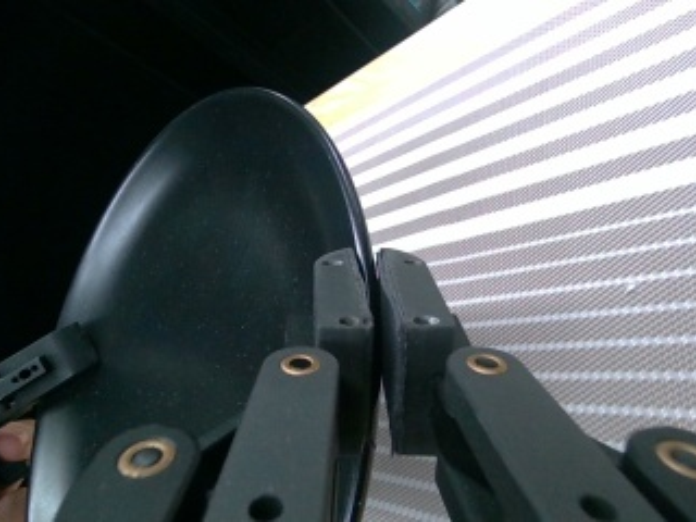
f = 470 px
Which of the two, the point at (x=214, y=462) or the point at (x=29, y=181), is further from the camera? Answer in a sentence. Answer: The point at (x=29, y=181), it's more distant.
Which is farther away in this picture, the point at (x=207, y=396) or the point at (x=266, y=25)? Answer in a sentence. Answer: The point at (x=266, y=25) is further.
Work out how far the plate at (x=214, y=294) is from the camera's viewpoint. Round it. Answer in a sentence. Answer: The depth is 0.20 m.
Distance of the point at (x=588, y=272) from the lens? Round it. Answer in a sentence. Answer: It's 0.21 m away.
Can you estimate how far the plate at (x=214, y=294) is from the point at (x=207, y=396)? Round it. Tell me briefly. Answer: Close to 0.04 m.
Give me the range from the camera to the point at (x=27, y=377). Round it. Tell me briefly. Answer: Somewhere near 0.21 m.
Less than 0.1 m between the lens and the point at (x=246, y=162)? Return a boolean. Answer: False
